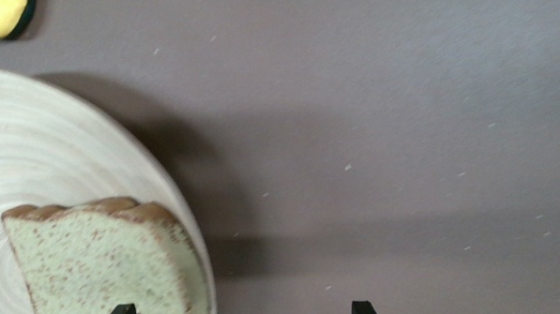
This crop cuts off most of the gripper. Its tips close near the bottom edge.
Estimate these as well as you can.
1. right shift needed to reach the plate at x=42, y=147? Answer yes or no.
no
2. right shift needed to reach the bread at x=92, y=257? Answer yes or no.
no
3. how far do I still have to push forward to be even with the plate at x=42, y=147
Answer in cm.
Still 9.3 cm.
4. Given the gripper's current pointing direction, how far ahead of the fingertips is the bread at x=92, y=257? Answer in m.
About 0.066 m, forward only.
